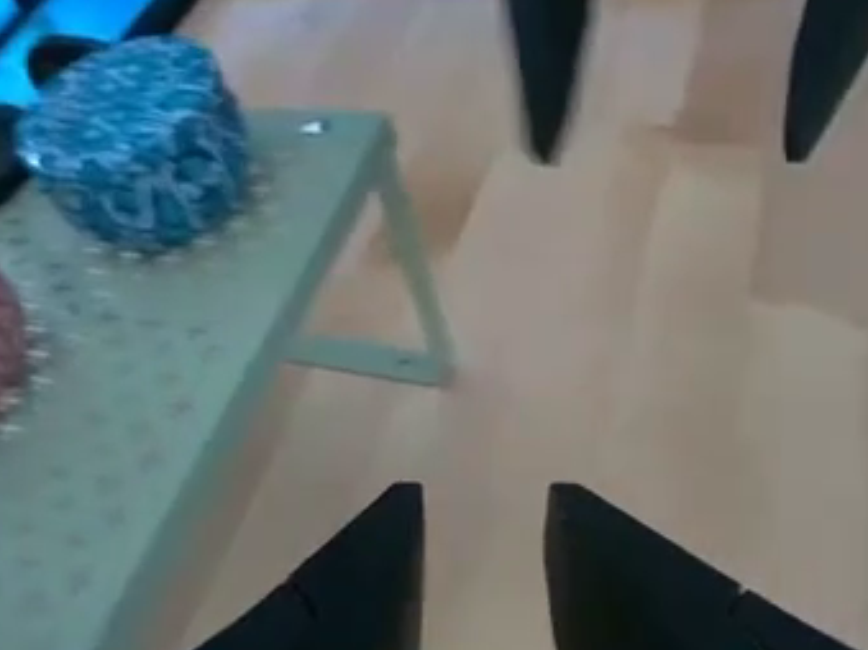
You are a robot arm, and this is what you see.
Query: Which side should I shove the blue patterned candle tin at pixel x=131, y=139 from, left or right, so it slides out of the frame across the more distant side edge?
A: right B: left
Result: B
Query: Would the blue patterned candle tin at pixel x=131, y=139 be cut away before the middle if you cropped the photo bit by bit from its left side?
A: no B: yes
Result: B
